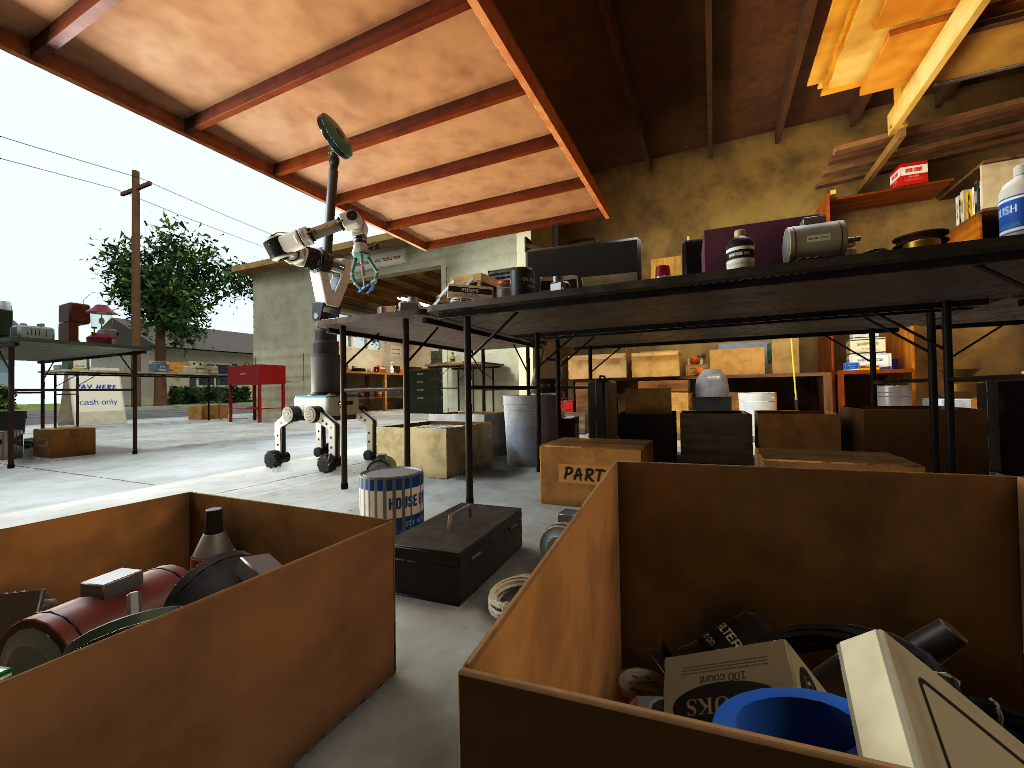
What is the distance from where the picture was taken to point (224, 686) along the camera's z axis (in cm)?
40.4

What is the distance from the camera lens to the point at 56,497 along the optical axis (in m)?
1.765

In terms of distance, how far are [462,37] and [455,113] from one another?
1.532 feet

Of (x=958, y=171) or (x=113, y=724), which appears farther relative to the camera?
(x=958, y=171)

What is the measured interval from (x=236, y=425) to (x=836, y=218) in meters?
7.384

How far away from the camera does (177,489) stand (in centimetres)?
187.9

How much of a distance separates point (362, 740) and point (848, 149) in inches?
180.86

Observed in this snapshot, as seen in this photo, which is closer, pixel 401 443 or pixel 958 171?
pixel 401 443

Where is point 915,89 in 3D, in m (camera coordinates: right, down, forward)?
(2.567, -1.874, 2.743)

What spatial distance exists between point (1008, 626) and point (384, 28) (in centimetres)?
271.5

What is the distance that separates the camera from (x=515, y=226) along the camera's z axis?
4464 mm

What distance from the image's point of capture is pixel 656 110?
155.18 inches

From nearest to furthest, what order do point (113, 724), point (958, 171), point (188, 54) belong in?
point (113, 724) < point (188, 54) < point (958, 171)

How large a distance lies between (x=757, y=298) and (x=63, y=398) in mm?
9085

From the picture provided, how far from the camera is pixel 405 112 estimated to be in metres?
2.660

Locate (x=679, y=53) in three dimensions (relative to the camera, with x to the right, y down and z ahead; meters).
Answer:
(1.273, -2.511, 3.276)

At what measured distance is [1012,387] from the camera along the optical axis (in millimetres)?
1872

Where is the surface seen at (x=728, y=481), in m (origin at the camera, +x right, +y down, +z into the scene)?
(0.289, 0.130, 0.575)

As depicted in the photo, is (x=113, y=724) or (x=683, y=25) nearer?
(x=113, y=724)

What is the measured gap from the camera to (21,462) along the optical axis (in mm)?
2762

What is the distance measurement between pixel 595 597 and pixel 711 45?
390.1cm

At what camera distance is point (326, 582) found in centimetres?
51.3

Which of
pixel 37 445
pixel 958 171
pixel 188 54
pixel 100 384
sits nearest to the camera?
pixel 188 54
